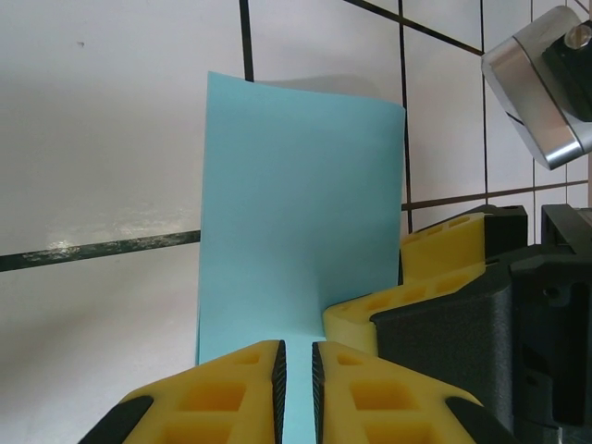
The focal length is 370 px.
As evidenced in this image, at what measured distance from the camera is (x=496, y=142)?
10.84 inches

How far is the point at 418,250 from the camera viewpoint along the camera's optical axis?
0.560 ft

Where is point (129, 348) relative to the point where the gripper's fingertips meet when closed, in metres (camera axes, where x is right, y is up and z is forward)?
(-0.052, -0.004, 0.017)

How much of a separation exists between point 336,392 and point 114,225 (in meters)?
0.079

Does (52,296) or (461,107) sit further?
(461,107)

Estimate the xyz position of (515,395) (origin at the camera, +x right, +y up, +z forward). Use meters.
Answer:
(0.061, -0.047, 0.099)

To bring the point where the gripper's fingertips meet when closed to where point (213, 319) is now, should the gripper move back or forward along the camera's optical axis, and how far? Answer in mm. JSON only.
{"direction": "forward", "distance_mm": 35}

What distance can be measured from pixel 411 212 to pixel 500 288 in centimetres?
11.7

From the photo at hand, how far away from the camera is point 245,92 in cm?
13.4

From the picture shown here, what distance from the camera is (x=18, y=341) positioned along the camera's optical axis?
9.3 centimetres

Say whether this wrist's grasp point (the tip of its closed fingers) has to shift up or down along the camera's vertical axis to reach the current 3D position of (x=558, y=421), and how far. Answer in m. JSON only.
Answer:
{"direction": "down", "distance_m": 0.018}

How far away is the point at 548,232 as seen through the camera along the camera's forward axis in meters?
0.127

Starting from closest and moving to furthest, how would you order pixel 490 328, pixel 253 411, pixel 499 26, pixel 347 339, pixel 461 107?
pixel 253 411 < pixel 490 328 < pixel 347 339 < pixel 461 107 < pixel 499 26

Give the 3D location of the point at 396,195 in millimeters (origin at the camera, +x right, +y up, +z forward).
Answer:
(46, 13, 164)

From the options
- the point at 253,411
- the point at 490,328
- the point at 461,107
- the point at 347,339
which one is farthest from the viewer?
the point at 461,107

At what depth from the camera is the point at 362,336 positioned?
11.4 cm

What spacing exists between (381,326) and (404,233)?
0.338 ft

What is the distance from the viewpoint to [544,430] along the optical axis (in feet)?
0.319

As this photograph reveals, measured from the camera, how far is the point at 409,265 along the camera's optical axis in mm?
174

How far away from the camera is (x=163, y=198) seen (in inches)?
4.57

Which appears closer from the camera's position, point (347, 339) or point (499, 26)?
point (347, 339)

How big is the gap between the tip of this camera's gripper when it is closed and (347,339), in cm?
3.7

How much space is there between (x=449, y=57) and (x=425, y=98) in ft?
0.133

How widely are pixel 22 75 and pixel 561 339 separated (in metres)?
0.154

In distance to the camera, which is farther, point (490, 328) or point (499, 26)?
point (499, 26)

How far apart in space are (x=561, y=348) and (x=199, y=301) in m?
0.107

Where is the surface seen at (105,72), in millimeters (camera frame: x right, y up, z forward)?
(-54, 44, 104)
